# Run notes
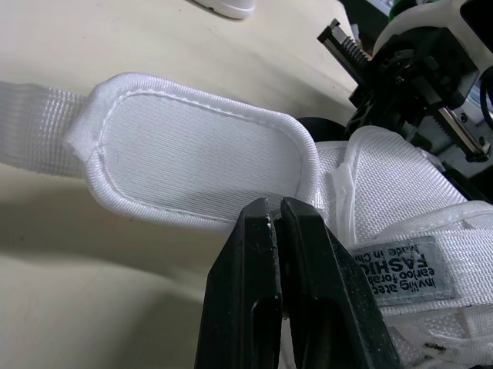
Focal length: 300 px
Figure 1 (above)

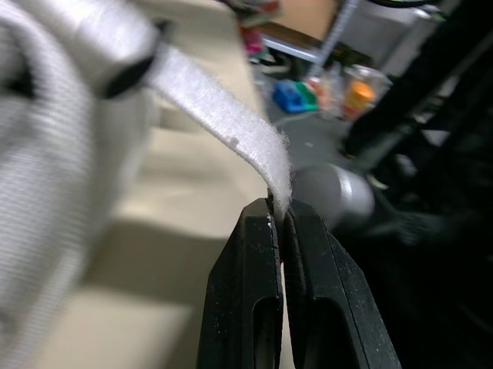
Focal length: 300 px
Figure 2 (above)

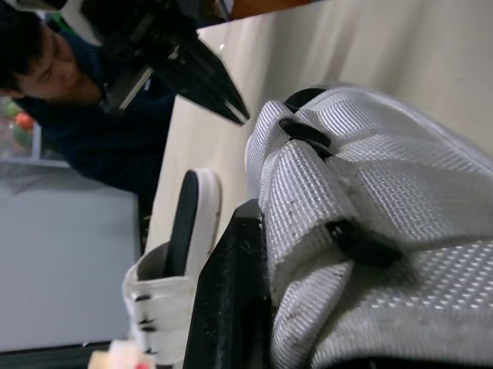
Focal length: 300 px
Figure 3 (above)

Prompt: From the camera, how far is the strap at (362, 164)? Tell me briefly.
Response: Around 73 mm.

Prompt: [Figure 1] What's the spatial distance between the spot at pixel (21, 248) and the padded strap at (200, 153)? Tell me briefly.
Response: approx 70 mm

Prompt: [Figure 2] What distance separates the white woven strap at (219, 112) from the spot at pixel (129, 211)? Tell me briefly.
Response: Around 62 mm.

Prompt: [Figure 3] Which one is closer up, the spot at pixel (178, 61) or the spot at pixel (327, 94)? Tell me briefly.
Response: The spot at pixel (327, 94).

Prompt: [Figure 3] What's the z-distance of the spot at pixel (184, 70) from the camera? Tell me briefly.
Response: 172 mm, roughly.

